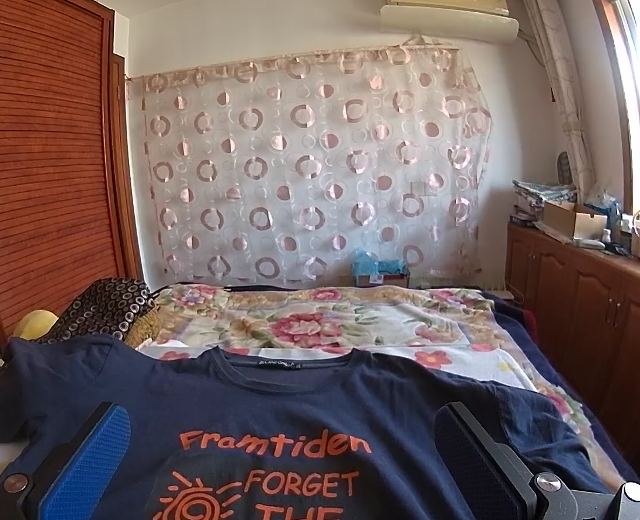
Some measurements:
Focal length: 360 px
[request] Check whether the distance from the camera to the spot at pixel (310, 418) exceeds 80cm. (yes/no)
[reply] no
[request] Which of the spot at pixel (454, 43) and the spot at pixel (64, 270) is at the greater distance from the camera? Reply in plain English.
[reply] Out of the spot at pixel (454, 43) and the spot at pixel (64, 270), the one further from the camera is the spot at pixel (454, 43).
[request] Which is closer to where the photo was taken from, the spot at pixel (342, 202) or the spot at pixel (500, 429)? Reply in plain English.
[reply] Between the spot at pixel (500, 429) and the spot at pixel (342, 202), the nearer to the camera turns out to be the spot at pixel (500, 429).
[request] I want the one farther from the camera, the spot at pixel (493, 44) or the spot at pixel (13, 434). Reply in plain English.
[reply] Depth comparison of the spot at pixel (493, 44) and the spot at pixel (13, 434): the farther is the spot at pixel (493, 44).
